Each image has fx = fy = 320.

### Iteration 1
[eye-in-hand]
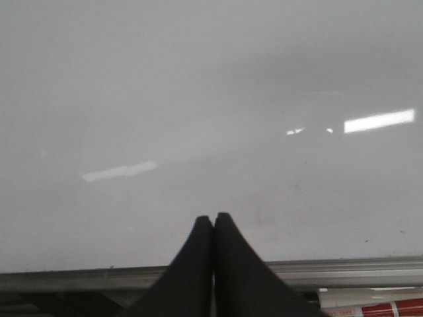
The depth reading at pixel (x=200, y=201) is 0.252 m.
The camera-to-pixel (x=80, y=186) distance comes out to 0.288 m.

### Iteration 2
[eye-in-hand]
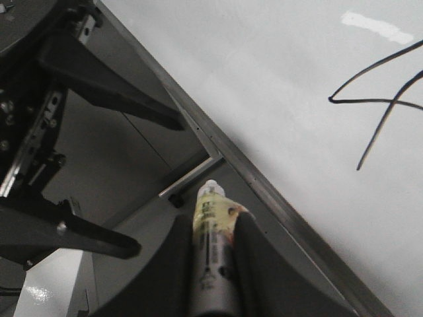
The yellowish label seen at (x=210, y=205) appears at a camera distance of 0.124 m.
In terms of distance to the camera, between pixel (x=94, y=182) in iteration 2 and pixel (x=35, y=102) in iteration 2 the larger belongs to pixel (x=94, y=182) in iteration 2.
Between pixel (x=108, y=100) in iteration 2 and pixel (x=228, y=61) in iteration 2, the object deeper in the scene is pixel (x=228, y=61) in iteration 2.

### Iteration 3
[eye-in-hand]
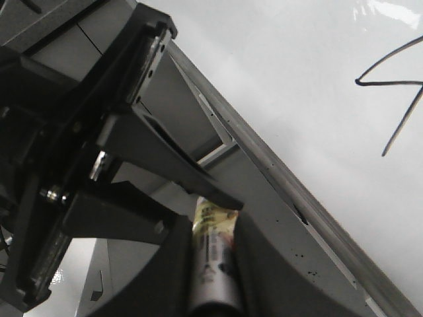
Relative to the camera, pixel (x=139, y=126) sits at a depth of 0.151 m.
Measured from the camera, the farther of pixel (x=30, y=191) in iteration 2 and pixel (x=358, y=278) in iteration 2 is pixel (x=358, y=278) in iteration 2.
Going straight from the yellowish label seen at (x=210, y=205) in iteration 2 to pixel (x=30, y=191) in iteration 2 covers 0.113 m.
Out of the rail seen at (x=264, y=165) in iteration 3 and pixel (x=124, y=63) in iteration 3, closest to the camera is pixel (x=124, y=63) in iteration 3.
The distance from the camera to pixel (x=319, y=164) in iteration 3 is 0.266 m.
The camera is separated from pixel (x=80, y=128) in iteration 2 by 1.072 m.
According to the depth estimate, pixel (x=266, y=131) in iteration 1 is 0.226 m from the camera.
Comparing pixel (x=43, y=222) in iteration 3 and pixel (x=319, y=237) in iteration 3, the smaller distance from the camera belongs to pixel (x=43, y=222) in iteration 3.
